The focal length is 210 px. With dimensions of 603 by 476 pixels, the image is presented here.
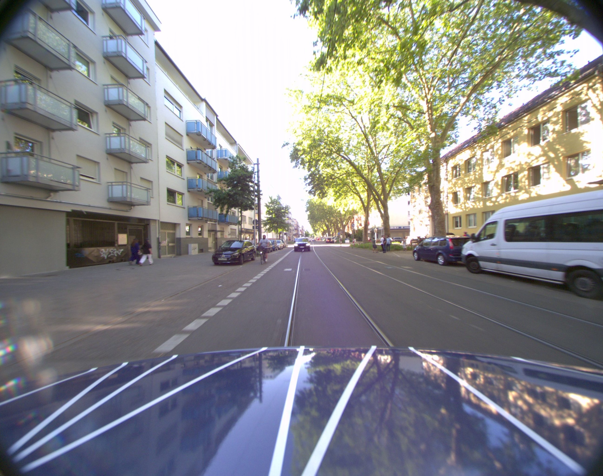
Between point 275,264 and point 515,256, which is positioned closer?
point 515,256

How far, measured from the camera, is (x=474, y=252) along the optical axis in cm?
868

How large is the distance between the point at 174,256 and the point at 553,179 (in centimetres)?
3281

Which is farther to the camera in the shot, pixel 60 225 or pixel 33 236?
pixel 60 225

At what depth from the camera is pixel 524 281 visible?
259 inches

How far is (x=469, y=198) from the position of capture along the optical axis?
27.3 metres

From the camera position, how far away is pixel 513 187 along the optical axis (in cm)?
2123

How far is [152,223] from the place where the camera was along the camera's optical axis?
15933 millimetres

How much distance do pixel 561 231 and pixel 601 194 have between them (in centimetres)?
1429

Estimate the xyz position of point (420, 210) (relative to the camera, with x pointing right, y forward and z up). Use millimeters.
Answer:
(22143, 39731, 5669)

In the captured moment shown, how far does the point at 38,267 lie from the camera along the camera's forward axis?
9306 millimetres

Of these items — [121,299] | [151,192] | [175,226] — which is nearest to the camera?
[121,299]

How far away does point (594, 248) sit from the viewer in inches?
195

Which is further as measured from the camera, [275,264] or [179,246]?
[179,246]

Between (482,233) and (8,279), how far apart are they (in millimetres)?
18770

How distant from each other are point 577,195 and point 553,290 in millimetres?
17731

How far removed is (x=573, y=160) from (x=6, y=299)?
32312 mm

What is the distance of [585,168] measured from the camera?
15.6 meters

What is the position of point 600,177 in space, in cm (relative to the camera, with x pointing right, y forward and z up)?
(2051, 1460, 433)

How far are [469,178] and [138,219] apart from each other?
116 ft

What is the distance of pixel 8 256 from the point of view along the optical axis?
27.6ft

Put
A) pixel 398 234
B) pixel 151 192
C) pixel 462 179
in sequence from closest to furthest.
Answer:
pixel 151 192 < pixel 462 179 < pixel 398 234

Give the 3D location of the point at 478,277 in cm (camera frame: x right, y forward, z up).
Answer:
(716, 861, -149)
